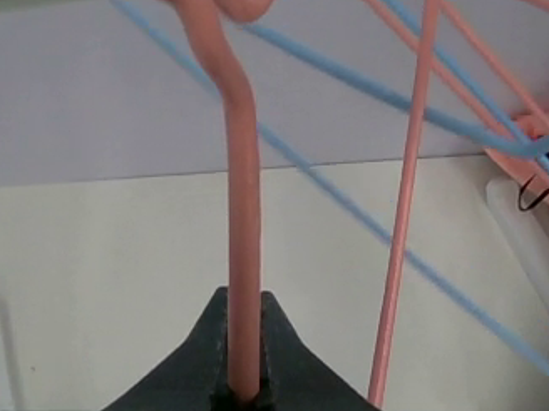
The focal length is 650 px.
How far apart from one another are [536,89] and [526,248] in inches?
6.11

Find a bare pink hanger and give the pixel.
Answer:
(245,199)

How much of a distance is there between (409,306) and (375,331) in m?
0.043

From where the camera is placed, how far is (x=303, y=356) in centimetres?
10.5

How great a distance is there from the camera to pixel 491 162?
71.0 centimetres

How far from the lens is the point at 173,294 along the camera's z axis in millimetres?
603

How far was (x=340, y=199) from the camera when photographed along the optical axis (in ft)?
2.185

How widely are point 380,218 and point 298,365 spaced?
574 millimetres

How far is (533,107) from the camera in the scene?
24.42 inches

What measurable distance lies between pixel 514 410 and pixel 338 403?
567 mm

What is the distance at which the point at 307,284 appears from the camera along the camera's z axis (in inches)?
24.50

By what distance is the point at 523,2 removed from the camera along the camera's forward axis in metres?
0.509

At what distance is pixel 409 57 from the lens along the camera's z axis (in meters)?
0.548

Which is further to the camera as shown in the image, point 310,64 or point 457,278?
point 457,278

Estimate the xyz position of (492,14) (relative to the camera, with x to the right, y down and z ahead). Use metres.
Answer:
(0.170, -0.149, 0.515)

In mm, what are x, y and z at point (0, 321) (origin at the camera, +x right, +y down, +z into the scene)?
(-244, 104, 573)

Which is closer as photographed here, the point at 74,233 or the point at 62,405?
the point at 62,405

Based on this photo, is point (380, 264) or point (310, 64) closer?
point (310, 64)
